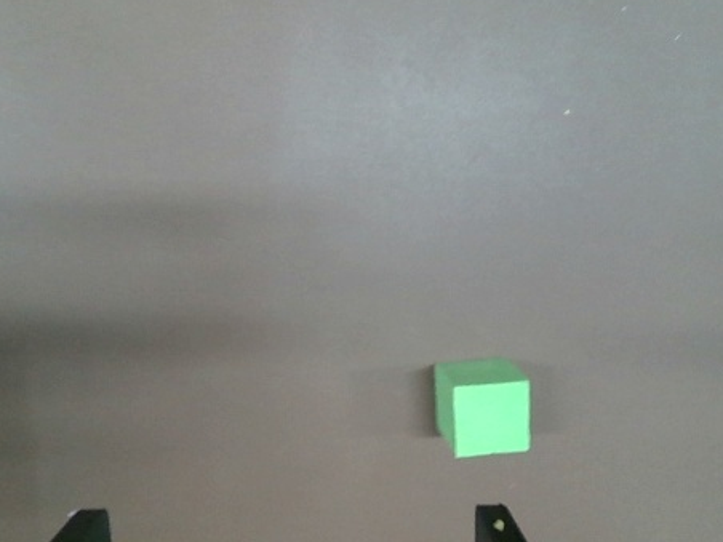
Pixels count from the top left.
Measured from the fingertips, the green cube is 0.334 m away.
